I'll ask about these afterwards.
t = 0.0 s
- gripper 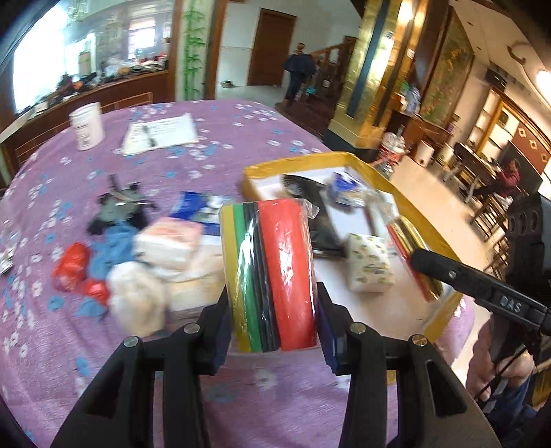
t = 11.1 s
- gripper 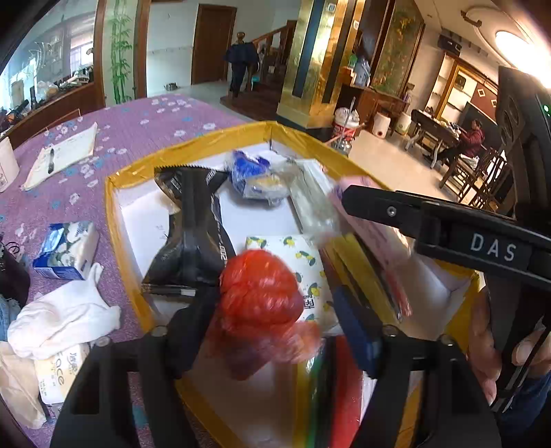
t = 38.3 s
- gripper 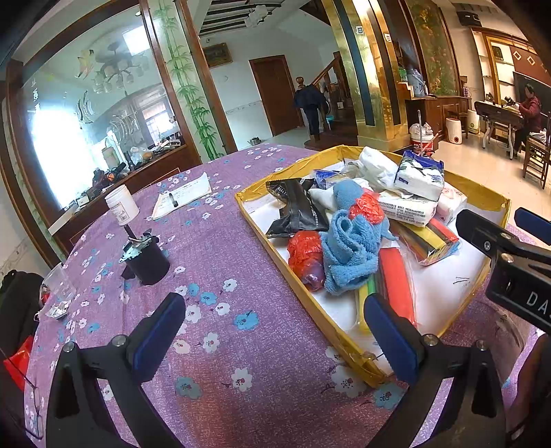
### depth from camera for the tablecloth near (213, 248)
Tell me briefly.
Somewhere near 11.8 inches.

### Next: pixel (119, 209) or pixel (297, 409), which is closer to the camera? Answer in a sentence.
Pixel (297, 409) is the nearer one.

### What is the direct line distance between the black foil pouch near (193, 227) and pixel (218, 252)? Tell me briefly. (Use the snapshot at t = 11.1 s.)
Approximately 0.9 inches.

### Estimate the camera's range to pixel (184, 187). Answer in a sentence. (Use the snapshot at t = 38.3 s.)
It's 23.9 inches away.

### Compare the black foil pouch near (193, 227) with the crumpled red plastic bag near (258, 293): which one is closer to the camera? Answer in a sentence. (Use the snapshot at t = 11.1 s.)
That's the crumpled red plastic bag.

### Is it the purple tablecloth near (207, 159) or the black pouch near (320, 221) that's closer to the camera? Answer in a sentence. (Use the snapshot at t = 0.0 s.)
That would be the black pouch.

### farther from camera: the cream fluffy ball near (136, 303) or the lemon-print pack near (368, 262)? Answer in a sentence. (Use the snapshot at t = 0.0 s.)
That would be the lemon-print pack.

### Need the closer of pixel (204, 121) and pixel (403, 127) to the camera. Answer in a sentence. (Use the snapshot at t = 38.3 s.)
It looks like pixel (204, 121) is nearer.

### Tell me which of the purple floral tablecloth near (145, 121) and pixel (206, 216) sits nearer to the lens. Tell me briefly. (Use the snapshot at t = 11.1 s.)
Pixel (206, 216).

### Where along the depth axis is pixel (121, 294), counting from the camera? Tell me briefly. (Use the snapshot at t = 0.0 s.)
Close to 5.1 inches.

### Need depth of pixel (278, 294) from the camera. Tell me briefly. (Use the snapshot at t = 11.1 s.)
Close to 3.9 inches.

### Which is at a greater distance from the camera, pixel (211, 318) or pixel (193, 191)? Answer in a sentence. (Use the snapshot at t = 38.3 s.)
My answer is pixel (193, 191).

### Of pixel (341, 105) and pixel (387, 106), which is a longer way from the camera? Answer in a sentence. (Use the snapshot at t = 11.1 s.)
Pixel (387, 106) is further.

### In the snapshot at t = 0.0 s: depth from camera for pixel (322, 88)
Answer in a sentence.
Its depth is about 115.1 inches.

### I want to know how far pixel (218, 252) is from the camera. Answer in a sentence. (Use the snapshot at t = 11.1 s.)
Its depth is about 5.5 inches.

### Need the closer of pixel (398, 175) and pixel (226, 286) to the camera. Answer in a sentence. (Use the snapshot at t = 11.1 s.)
That's pixel (226, 286).

